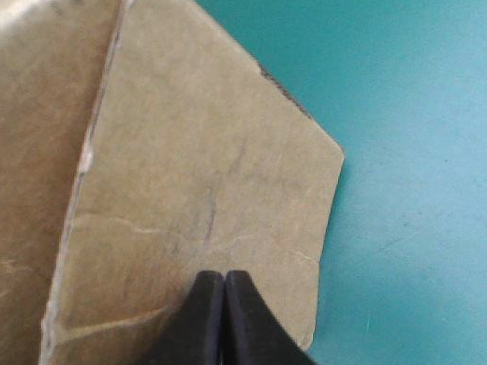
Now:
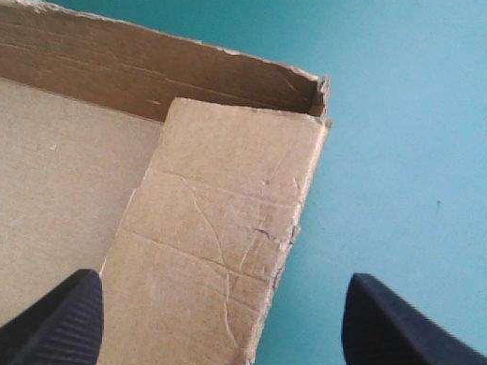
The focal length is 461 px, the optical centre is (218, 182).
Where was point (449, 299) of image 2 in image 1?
out of view
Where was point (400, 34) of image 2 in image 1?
out of view
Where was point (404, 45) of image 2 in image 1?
out of view
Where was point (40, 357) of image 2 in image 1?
on the gripper
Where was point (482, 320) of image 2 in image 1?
out of view
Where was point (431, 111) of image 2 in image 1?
out of view
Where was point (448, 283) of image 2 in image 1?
out of view
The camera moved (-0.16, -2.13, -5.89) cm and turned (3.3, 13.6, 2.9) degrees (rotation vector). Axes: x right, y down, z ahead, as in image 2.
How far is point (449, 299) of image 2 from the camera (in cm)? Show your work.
In image 1: out of view, so can't triangulate
Estimated depth ≈ 30.2 cm
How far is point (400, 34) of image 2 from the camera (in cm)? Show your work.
In image 1: out of view, so can't triangulate
Estimated depth ≈ 34.1 cm
